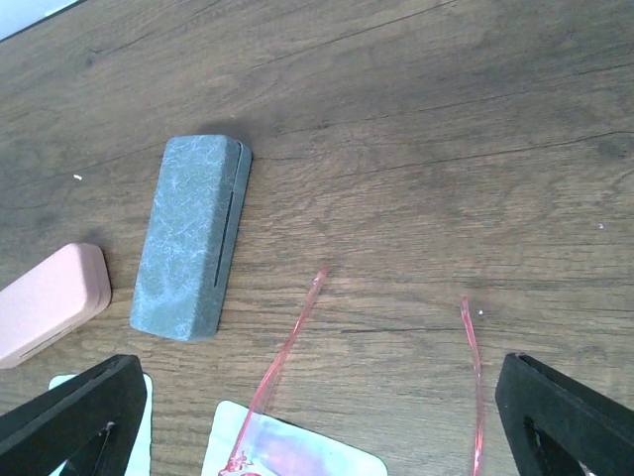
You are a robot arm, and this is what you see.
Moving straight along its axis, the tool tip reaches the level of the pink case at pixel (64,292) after 8.6 inches.
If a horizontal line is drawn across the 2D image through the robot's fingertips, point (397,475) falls below it.
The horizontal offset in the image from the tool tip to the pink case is 9.1 inches to the left.
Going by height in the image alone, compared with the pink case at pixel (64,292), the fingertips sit lower.
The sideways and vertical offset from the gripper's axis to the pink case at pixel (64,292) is 9.1 inches to the left and 4.7 inches down.
